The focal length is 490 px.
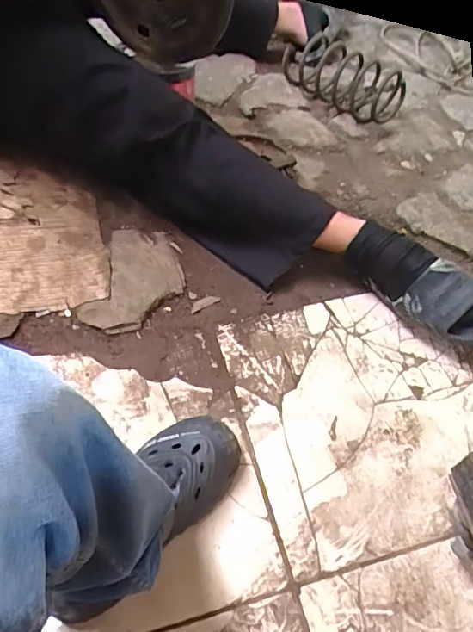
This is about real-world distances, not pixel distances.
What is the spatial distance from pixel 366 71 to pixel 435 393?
0.777 m

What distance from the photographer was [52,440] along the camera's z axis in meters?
0.238

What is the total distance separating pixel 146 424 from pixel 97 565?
0.294 m

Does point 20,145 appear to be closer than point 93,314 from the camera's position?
No

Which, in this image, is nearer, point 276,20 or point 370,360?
point 370,360

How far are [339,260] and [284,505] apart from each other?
15.92 inches

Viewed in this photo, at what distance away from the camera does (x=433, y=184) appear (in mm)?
1021

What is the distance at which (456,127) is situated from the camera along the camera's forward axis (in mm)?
1160

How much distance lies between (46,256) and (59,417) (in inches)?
25.65

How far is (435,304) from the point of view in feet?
2.480

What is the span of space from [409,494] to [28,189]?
81.9 centimetres

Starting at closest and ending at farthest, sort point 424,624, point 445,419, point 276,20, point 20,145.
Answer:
point 424,624, point 445,419, point 20,145, point 276,20

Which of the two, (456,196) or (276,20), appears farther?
(276,20)

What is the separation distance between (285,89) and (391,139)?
0.943 ft

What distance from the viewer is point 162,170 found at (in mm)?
896

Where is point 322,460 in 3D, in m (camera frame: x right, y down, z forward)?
(0.119, 0.200, 0.682)

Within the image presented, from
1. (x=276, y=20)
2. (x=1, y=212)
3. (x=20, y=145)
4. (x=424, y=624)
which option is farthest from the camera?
(x=276, y=20)

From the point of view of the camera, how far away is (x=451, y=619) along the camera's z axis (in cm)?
57.7

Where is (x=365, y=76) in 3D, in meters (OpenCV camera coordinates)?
(0.299, -0.553, 1.136)

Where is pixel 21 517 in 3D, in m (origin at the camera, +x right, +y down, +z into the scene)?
(-0.090, 0.084, 0.206)

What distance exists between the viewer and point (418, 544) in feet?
2.048

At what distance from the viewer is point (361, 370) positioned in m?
0.770

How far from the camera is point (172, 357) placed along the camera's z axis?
0.769 metres
